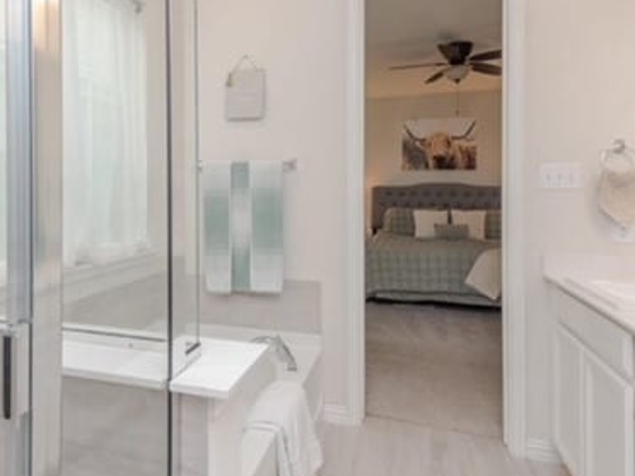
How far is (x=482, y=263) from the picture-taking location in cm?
380

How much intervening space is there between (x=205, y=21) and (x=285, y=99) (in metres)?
0.56

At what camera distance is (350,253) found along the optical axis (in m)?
2.01

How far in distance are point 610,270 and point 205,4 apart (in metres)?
2.06

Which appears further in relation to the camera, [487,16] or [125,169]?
[487,16]

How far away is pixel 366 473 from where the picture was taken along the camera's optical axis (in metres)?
1.56

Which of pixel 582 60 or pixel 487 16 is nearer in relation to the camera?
pixel 582 60

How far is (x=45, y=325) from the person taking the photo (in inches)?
28.1

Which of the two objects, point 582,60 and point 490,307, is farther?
point 490,307

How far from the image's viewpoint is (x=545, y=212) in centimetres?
182

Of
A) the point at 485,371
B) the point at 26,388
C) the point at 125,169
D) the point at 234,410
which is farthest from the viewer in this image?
the point at 485,371

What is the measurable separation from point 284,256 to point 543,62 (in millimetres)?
1334

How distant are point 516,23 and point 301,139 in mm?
981

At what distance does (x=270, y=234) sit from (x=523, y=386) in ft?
3.92

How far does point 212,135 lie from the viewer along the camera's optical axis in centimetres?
213

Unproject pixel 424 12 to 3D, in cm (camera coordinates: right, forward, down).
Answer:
(69, 287, -149)

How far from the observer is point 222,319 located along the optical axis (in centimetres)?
218

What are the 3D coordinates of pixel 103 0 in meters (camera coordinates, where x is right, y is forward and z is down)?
(-0.57, 1.08, -0.63)

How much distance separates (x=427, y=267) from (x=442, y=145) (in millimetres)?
1473

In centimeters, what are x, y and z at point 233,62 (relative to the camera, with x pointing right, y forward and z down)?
(-41, 205, -85)

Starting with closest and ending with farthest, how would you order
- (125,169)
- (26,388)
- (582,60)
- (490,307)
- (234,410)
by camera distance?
(26,388) < (234,410) < (125,169) < (582,60) < (490,307)

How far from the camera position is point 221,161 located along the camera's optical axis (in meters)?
2.14

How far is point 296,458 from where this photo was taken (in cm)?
128
